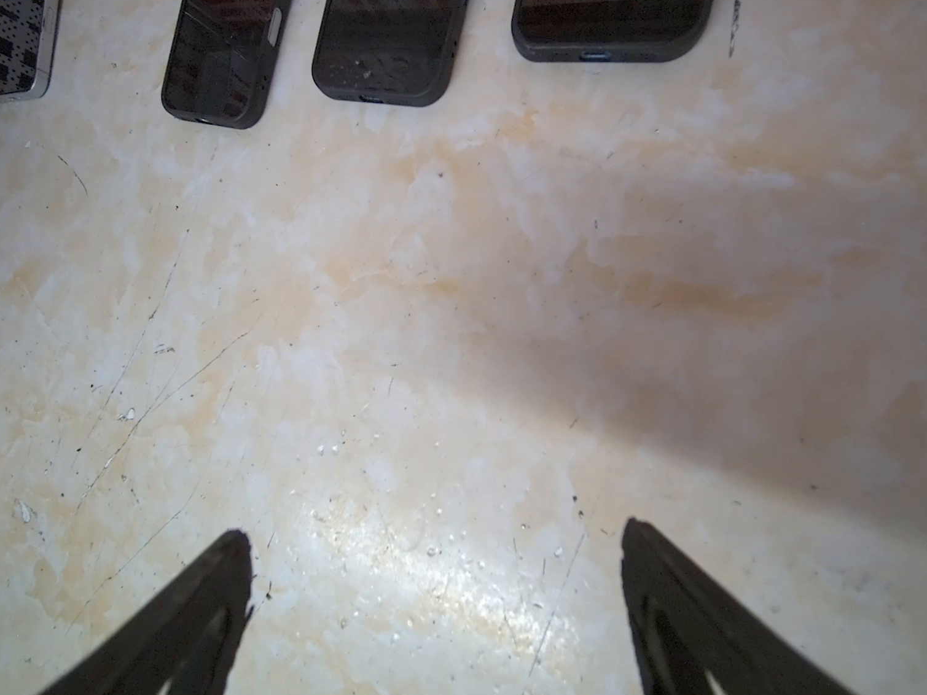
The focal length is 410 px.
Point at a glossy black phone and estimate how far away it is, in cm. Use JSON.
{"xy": [590, 14], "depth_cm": 16.3}
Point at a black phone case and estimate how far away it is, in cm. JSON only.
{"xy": [536, 50], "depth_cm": 17.1}
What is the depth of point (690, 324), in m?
0.152
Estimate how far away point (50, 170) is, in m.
0.296
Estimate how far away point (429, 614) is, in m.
0.177
